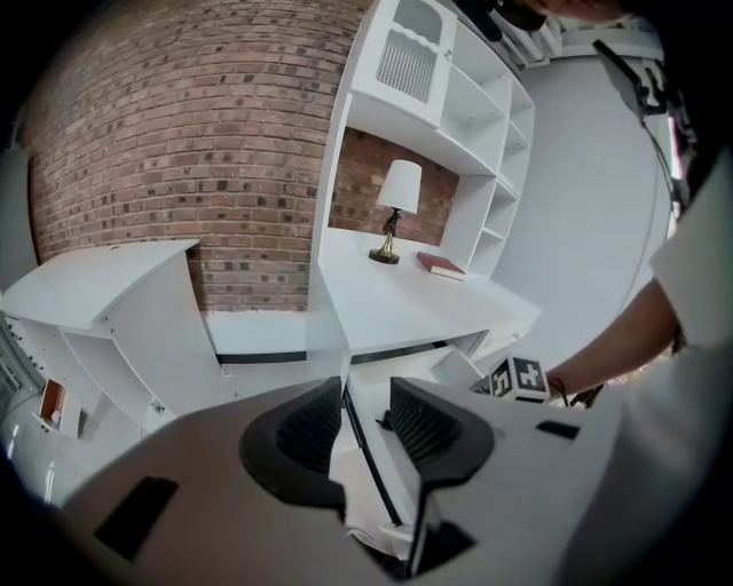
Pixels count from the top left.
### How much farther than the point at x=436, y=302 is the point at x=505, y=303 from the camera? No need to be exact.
Approximately 139 mm.

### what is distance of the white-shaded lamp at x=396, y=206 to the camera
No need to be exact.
Approximately 555 mm.

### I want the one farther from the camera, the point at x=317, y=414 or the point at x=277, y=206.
The point at x=277, y=206.

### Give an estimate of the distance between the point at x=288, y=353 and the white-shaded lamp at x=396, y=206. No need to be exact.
Approximately 991 mm.

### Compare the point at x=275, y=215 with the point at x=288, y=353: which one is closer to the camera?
The point at x=275, y=215.

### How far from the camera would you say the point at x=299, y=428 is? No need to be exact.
Approximately 67 mm.

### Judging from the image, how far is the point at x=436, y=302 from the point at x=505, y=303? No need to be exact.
Approximately 397 mm.

